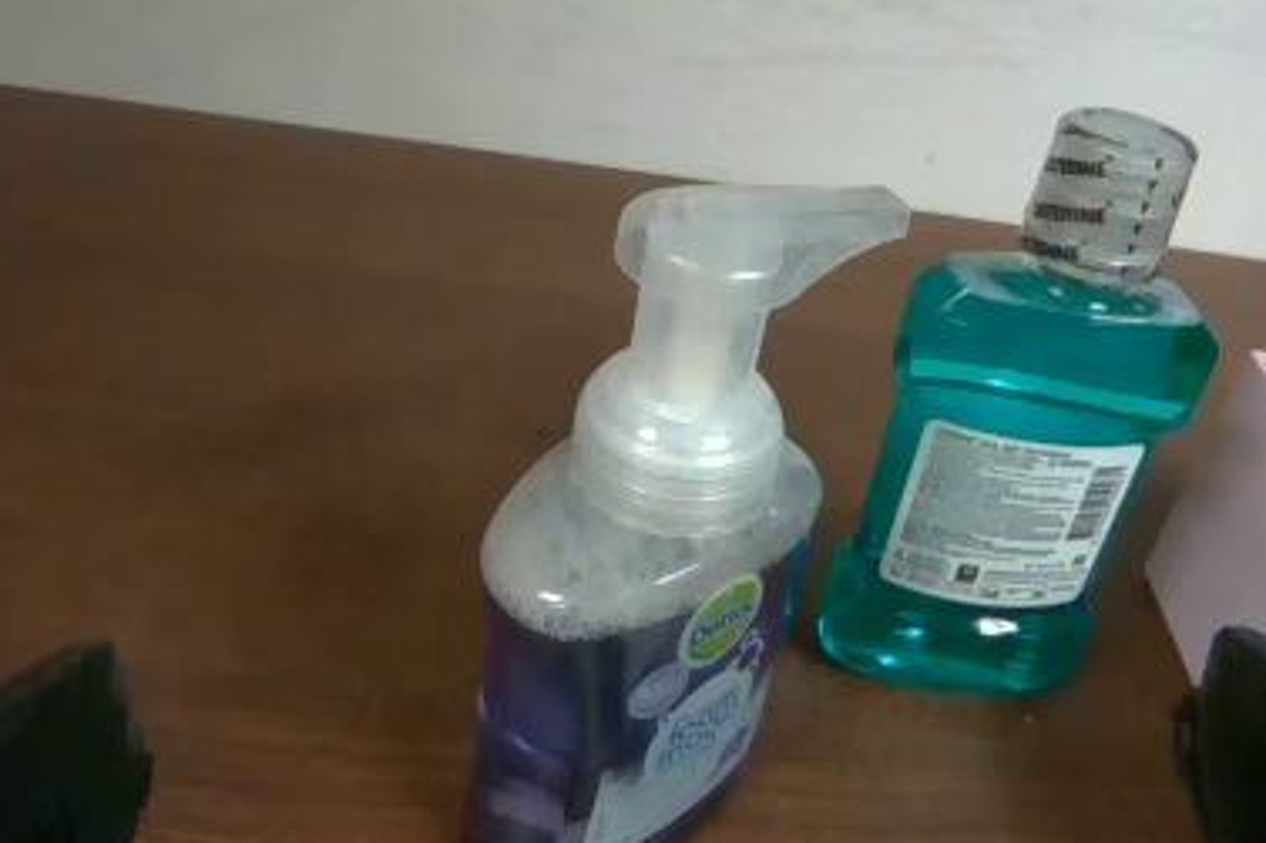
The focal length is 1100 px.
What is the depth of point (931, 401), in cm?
27.1
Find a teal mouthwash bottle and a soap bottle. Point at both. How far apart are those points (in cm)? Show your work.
Teal mouthwash bottle: at (1056, 344), depth ≈ 25.6 cm
Soap bottle: at (653, 525), depth ≈ 20.5 cm
Difference across the image ≈ 9.9 cm
Depth difference = 25.6 − 20.5 = 5.1 cm
Total distance = √(difference across the image² + depth difference²) = √(9.9² + 5.1²) = 11.1 cm
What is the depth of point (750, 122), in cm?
60.8
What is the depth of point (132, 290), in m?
0.451
